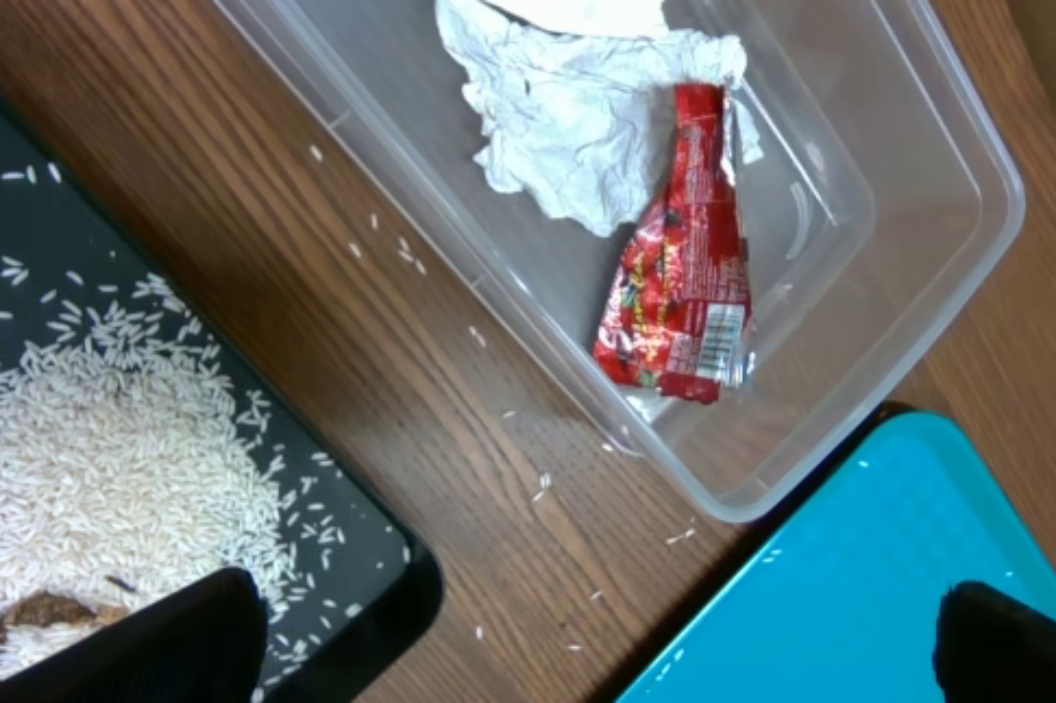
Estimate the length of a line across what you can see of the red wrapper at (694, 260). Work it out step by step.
True size ≈ 10.8 cm
Edges: (659, 389), (727, 142)
Size in the image = sqrt((727 - 659)^2 + (389 - 142)^2) = 256 px
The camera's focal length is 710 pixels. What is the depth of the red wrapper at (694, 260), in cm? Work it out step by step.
Distance from the camera = focal length * true size / size in the image = 710 * 10.8 / 256 = 30.0 cm
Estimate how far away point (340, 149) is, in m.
0.285
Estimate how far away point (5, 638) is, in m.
0.248
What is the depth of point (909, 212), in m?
0.327
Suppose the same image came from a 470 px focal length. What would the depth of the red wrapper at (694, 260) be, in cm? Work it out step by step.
Distance from the camera = focal length * true size / size in the image = 470 * 10.8 / 256 = 19.8 cm
